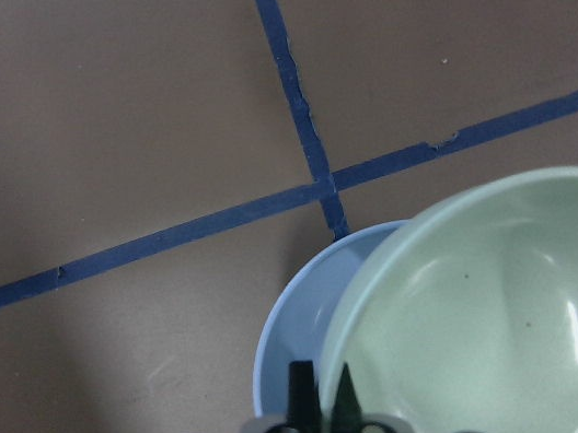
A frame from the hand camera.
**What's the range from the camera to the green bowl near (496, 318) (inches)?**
7.0 inches.

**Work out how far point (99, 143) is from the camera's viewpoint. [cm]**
24.6 centimeters.

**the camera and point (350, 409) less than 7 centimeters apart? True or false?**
False.

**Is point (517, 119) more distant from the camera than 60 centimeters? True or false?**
False.

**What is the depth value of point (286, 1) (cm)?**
24.3 centimeters.

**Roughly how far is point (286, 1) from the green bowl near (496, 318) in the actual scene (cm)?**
17.0 centimeters.

